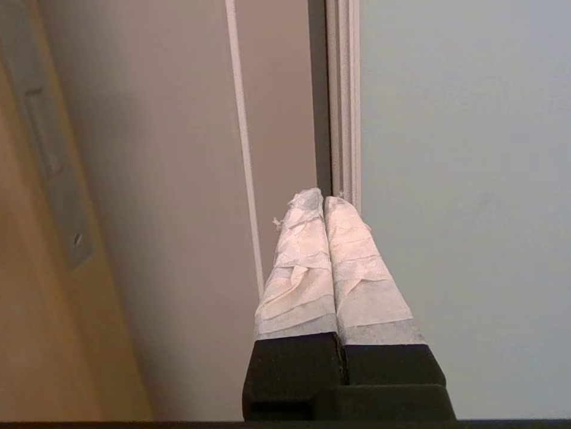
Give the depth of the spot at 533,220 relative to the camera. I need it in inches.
About 11.2 in.
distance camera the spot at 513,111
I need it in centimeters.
About 25.8 cm.
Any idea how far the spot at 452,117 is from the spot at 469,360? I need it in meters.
About 0.220 m.
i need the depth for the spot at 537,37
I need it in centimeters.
About 25.2 cm.
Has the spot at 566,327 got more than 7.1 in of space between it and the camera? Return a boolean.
True
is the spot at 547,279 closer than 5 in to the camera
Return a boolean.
False
